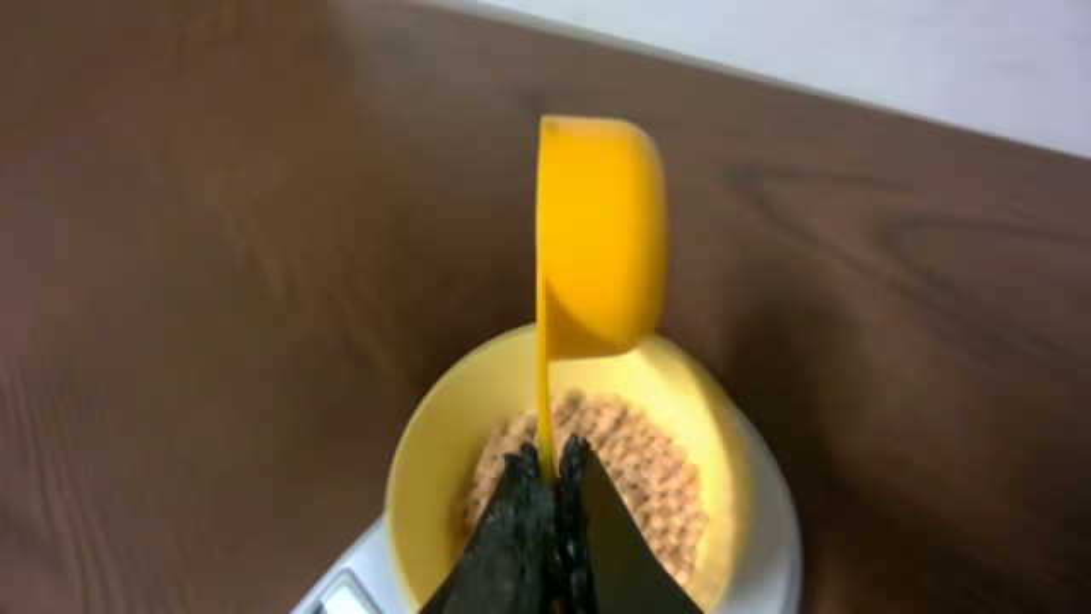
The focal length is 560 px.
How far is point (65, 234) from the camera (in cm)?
47.9
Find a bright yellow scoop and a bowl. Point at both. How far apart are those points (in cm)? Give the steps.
Bright yellow scoop: at (600, 169), depth ~ 10.9 cm
Bowl: at (483, 393), depth ~ 22.2 cm
Offset across the image ~ 7.1 cm
Depth offset = 22.2 - 10.9 = 11.3 cm
Distance = sqrt(offset across the image**2 + depth offset**2) = sqrt(7.1**2 + 11.3**2) = 13.3 cm
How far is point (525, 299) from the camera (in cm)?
33.5
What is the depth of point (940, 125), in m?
0.353
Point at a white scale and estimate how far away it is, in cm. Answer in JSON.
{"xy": [762, 580], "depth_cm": 18.9}
